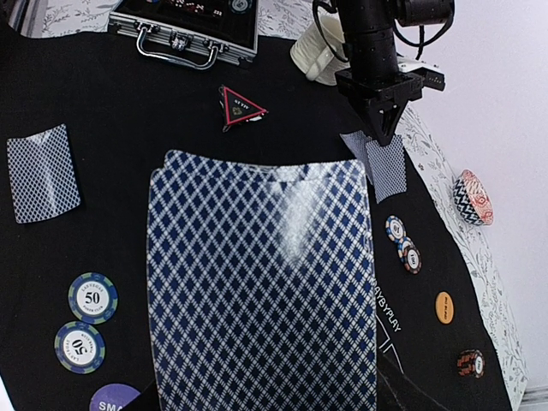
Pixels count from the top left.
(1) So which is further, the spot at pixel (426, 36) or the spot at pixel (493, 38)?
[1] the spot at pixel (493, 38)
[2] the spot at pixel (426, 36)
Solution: [2]
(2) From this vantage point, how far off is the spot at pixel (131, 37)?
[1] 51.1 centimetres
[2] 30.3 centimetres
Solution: [2]
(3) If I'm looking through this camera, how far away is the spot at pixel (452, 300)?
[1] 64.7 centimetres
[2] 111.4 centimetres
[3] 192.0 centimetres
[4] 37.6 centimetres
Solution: [4]
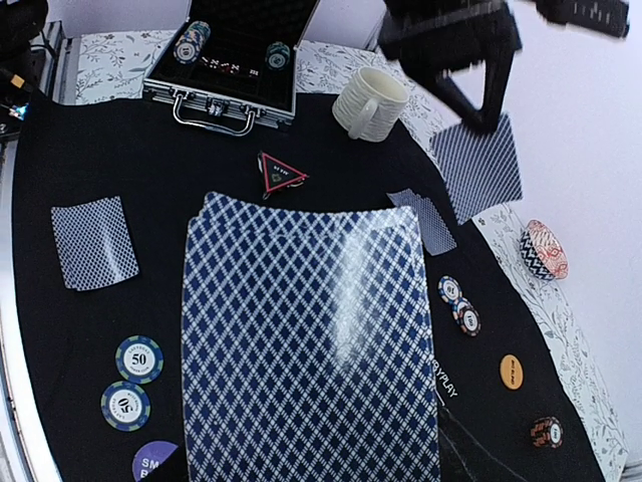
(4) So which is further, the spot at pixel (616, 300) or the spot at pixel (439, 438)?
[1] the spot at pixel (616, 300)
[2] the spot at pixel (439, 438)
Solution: [1]
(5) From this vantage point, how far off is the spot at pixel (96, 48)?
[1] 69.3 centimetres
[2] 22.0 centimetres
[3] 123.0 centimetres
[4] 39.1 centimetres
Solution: [4]
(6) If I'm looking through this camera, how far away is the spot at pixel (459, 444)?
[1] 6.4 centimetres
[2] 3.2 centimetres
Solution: [1]
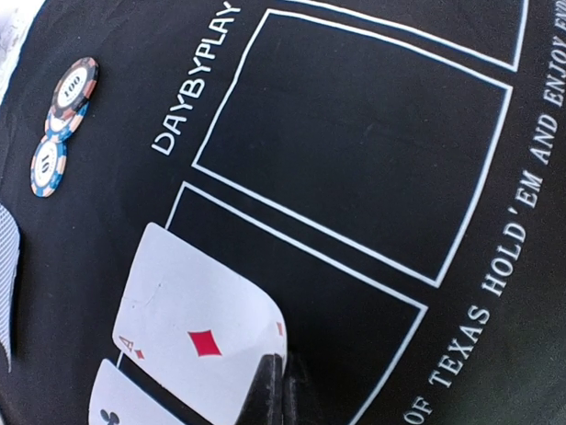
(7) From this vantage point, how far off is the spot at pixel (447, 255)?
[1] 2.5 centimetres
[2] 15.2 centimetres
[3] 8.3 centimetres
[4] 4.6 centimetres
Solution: [3]
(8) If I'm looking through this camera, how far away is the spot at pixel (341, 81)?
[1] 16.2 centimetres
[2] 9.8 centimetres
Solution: [2]
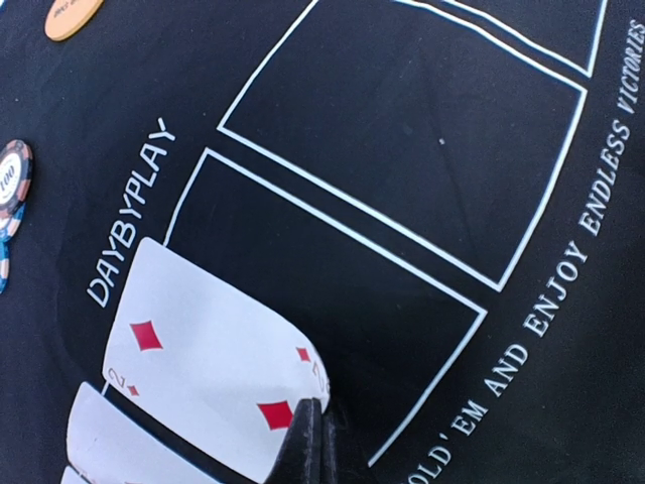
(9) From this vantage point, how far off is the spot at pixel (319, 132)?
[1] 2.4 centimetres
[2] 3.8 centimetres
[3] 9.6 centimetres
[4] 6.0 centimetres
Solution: [3]
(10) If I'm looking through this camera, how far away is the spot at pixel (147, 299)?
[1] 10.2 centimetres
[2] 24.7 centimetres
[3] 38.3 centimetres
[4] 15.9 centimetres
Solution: [1]
